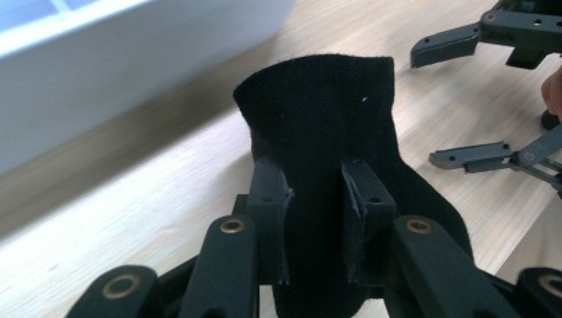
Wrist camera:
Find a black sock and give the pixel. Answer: <324, 139>
